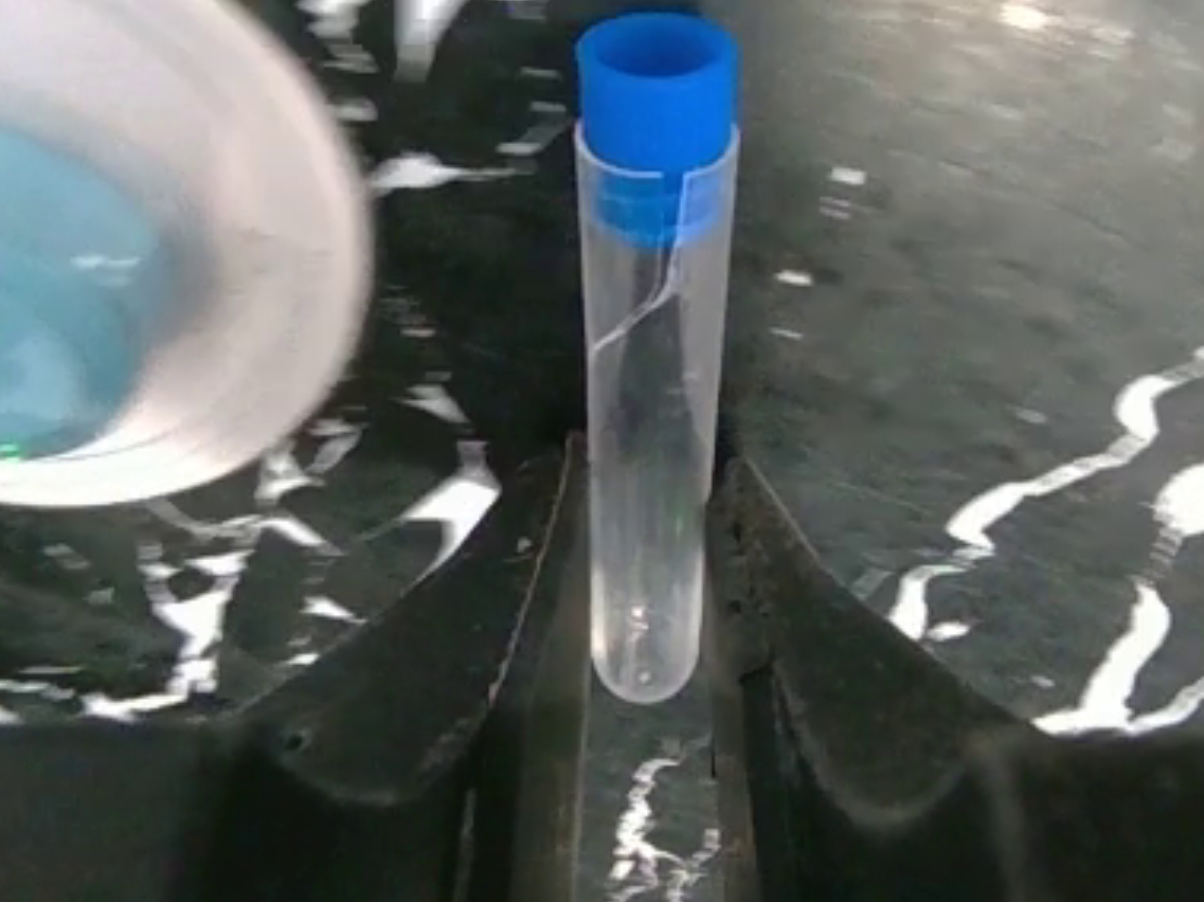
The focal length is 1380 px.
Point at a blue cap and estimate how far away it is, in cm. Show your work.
Pixel: (659, 58)
Opposite edges: (659, 14), (659, 246)
Apparent span = 246 - 14 = 232 px
True span ~ 1.9 cm
Depth = focal length * true span / apparent span = 1380 * 1.9 / 232 = 11.3 cm
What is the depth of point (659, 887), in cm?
20.7
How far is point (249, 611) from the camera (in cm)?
16.2
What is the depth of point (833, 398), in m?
0.14
